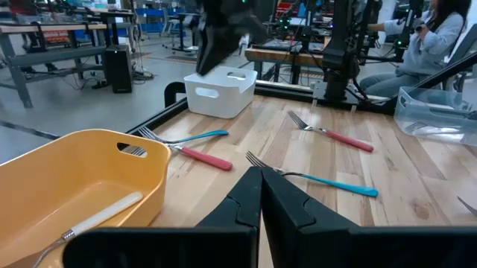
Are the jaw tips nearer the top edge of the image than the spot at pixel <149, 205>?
Yes.
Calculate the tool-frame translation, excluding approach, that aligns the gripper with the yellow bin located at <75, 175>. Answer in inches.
It's 8.7 in to the left and 3.8 in down.
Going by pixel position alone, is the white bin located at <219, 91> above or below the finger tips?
The white bin located at <219, 91> appears above the finger tips in the photo.
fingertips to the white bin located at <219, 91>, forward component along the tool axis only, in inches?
Approx. 17.4 in.
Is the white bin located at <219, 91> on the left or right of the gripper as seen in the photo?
Left.
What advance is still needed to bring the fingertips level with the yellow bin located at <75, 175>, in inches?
6.8 in in the pointing direction.
